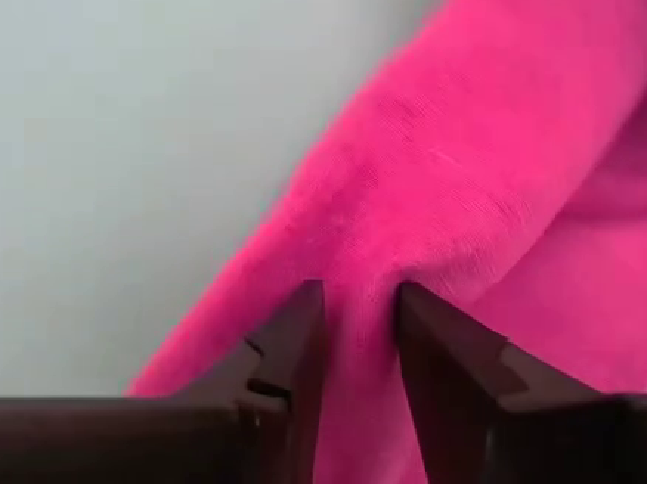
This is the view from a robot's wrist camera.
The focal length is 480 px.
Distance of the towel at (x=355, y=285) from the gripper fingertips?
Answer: 0.2 in
